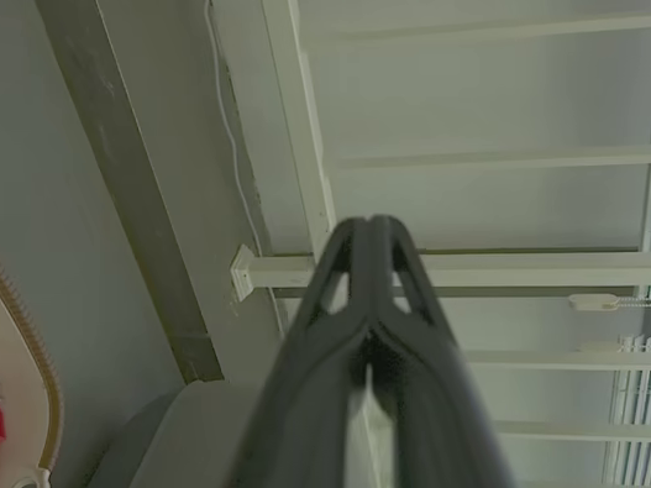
**What's the distance from my viewpoint to the spot at 230,131?
(A) 34.6 cm (B) 59.9 cm (C) 103.8 cm**
(C)

**Between the spot at 66,69 and the spot at 460,227, how far is it?
(A) 113.4 cm (B) 76.5 cm**
(B)

**How far do you reckon the spot at 445,147 is from the spot at 366,6?
(A) 76.1 cm (B) 47.0 cm (C) 29.1 cm (D) 18.0 cm**
(C)

